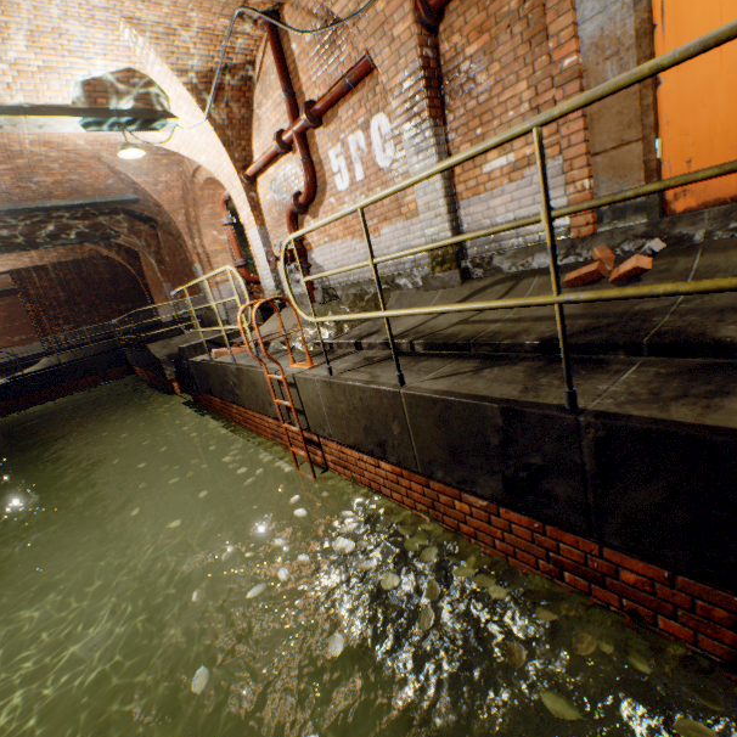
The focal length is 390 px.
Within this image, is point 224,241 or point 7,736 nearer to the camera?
point 7,736

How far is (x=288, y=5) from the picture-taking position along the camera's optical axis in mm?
5563

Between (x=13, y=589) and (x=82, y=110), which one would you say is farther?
(x=13, y=589)

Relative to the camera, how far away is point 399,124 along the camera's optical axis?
4554 mm

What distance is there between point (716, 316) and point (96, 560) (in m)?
14.6

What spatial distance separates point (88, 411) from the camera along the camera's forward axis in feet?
55.6

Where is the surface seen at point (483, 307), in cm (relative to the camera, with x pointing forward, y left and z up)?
(210, -62, 33)

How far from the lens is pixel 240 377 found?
5662 millimetres

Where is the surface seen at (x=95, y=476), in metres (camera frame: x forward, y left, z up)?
(16.59, 11.60, -4.57)

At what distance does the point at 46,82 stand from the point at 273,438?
6.16 meters

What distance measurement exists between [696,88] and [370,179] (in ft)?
12.1

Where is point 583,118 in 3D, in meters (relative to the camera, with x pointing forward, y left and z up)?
(3.23, -1.79, 2.09)

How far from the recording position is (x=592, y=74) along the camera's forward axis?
3127 mm

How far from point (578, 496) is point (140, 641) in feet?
31.6

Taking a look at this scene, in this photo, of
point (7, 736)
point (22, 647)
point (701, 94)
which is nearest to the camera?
point (701, 94)

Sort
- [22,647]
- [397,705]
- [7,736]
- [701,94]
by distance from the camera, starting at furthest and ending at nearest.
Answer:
[22,647] > [7,736] > [397,705] > [701,94]

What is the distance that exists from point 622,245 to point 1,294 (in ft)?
105

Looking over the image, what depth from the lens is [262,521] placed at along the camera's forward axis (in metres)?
8.10

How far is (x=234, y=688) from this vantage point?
6.33 meters

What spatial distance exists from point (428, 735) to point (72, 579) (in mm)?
10827

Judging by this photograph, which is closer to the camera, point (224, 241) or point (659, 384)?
point (659, 384)

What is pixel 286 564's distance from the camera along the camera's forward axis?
769cm

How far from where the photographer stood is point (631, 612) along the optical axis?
205cm
